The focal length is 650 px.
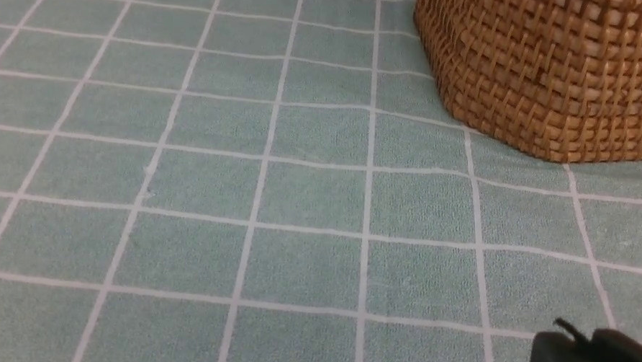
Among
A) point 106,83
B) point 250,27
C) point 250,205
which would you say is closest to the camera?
point 250,205

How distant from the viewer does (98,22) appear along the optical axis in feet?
1.20

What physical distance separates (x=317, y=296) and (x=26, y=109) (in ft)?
0.55

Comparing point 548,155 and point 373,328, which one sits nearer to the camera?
point 373,328

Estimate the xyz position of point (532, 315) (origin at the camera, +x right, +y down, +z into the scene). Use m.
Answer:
(0.083, 0.052, 0.251)

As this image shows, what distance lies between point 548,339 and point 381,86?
0.833 feet

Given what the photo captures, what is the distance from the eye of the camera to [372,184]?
295 millimetres

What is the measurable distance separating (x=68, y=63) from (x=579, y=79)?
24.7 cm

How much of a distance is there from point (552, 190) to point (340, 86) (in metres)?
0.12

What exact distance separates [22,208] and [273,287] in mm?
109

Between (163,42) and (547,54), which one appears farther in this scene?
(163,42)

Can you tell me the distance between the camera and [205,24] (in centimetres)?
37.6

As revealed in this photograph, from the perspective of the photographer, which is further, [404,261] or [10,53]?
[10,53]

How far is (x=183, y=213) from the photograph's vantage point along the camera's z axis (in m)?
0.27

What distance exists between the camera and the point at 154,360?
223 mm

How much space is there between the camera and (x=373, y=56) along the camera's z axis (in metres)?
0.37

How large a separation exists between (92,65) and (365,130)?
144 millimetres

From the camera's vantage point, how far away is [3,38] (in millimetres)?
348

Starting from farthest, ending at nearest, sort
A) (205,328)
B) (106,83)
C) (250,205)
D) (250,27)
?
(250,27) → (106,83) → (250,205) → (205,328)

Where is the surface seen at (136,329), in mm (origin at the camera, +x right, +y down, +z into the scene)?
(-66, 53, 231)

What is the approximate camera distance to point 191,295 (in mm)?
244

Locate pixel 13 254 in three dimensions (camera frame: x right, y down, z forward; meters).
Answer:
(-0.118, 0.028, 0.250)

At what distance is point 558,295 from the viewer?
0.851 feet
